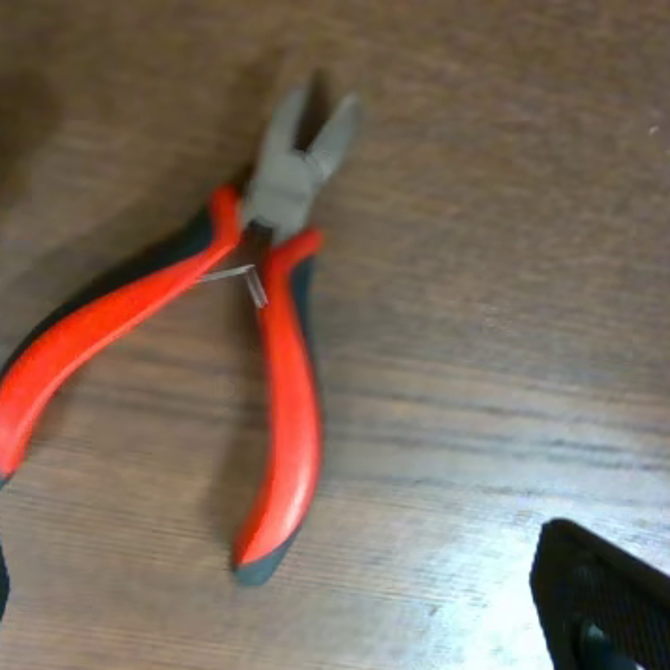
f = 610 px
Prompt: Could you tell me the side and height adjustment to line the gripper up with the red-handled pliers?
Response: 27mm to the left, then 28mm up

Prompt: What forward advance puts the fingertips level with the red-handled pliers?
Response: approx. 43mm

